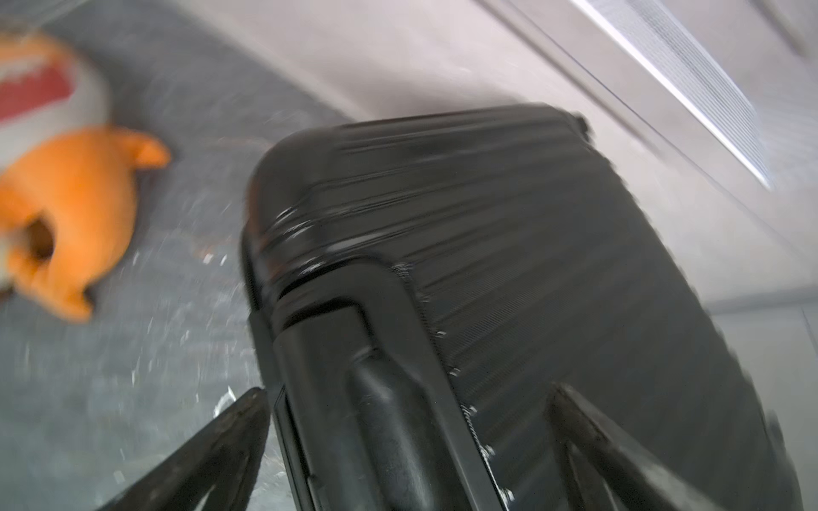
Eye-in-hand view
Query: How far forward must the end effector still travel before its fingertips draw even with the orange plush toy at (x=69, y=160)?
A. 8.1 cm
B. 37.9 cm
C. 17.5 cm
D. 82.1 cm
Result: C. 17.5 cm
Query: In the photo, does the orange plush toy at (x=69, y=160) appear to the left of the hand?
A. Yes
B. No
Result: A. Yes
